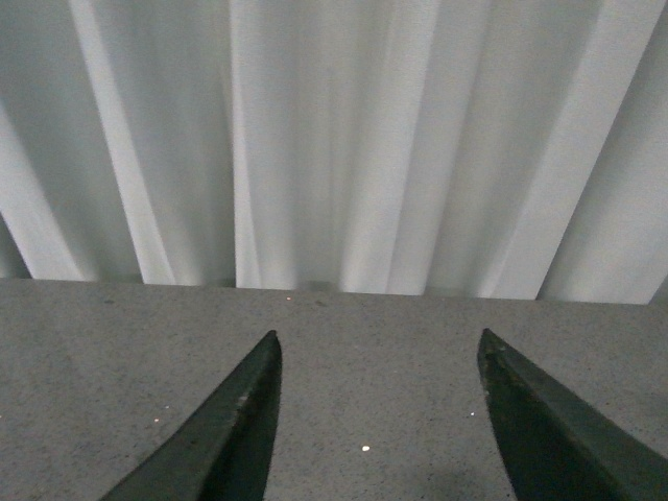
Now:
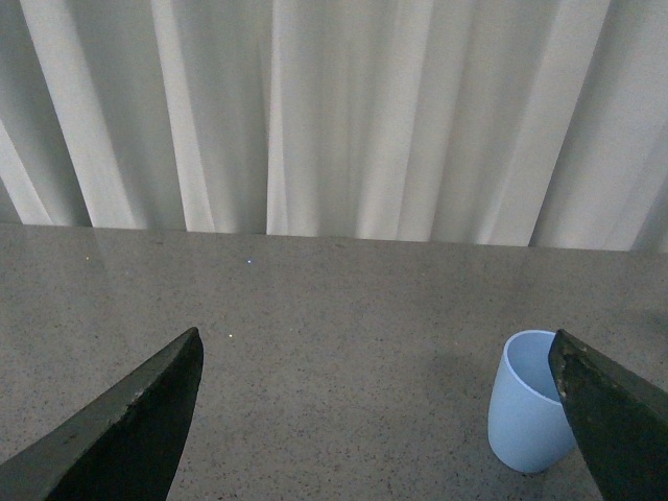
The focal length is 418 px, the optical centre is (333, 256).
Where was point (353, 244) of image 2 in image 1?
[336, 301]
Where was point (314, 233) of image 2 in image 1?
[291, 286]
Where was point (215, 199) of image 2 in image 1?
[173, 251]
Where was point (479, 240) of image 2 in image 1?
[480, 294]
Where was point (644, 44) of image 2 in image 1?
out of view
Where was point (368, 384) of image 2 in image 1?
out of view
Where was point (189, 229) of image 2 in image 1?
[145, 281]
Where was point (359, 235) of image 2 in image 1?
[343, 289]
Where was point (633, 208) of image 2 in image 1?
[657, 260]
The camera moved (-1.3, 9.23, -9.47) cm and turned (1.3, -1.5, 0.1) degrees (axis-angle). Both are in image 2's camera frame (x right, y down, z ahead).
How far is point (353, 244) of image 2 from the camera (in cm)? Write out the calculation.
Match in image 1: (336, 301)
Lens distortion: small
Corrected for the turn = (336, 301) rotated by (-1.3, 1.5, -0.1) degrees = (347, 311)
Parallax in y = 311 − 244 = 67 px
Pixels from centre = 311 − 256 = 55 px
Depth = (focal length × move down − pixels from centre × move ahead) ÷ parallax = (418 × 9.23 − 55 × (-9.47)) ÷ 67 = (3858.14 − (-520.85)) ÷ 67 = 4378.99 ÷ 67 = 65.4 cm
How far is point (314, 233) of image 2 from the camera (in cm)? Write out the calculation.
Match in image 1: (291, 286)
Lens distortion: small
Corrected for the turn = (291, 286) rotated by (-1.3, 1.5, -0.1) degrees = (302, 296)
Parallax in y = 296 − 233 = 63 px
Pixels from centre = 296 − 256 = 40 px
Depth = (focal length × move down − pixels from centre × move ahead) ÷ parallax = (418 × 9.23 − 40 × (-9.47)) ÷ 63 = (3858.14 − (-378.8)) ÷ 63 = 4236.94 ÷ 63 = 67.3 cm
